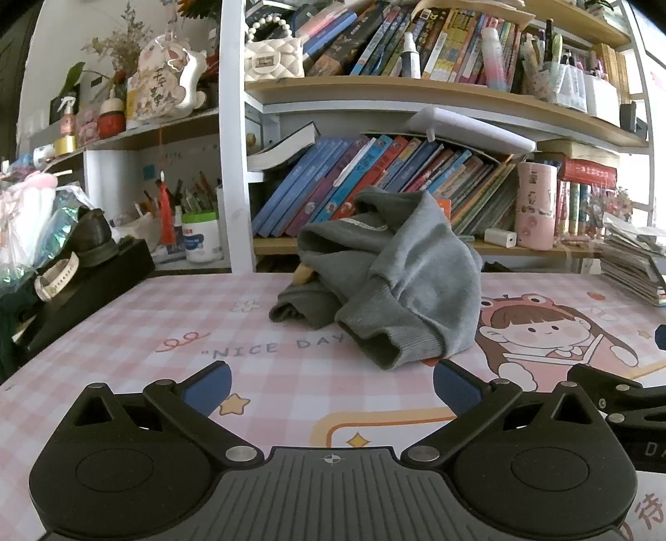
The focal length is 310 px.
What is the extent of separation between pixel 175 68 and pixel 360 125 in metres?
0.41

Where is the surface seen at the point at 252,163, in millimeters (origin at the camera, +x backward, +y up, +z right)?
(-511, 221, -145)

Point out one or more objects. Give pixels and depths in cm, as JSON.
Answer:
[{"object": "black box", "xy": [83, 283], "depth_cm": 38.4}, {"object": "grey sweatshirt", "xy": [400, 275], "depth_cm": 28.9}, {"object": "pink checked desk mat", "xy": [167, 316], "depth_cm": 37.0}]

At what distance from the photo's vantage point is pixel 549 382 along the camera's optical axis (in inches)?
8.62

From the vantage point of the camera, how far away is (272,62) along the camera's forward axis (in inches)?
16.68

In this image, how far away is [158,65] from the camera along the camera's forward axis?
39.8 centimetres

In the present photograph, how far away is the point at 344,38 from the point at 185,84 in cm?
30.7

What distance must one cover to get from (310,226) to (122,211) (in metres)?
0.62

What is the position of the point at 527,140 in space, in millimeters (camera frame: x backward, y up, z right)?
(-421, 257, 337)

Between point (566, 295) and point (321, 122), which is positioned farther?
point (321, 122)

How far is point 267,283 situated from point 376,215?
0.20 m

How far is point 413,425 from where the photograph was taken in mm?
197

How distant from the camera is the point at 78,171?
55.1 centimetres

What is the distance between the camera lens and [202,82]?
0.46m

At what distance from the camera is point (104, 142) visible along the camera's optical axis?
0.52m

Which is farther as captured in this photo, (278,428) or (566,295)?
(566,295)

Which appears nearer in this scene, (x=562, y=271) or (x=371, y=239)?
(x=371, y=239)

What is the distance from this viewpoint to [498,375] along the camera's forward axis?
9.48 inches
